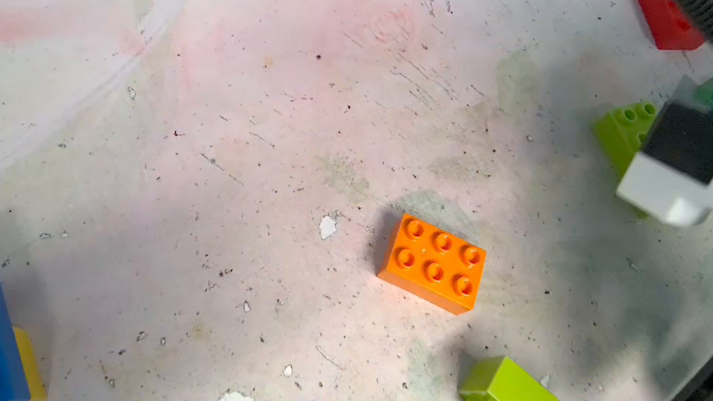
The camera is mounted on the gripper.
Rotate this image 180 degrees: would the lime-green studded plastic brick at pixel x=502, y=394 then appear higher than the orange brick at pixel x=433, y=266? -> yes
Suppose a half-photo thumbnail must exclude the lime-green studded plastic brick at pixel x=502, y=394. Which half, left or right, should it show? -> left
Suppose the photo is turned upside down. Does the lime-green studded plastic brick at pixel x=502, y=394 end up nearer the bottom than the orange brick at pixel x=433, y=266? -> no
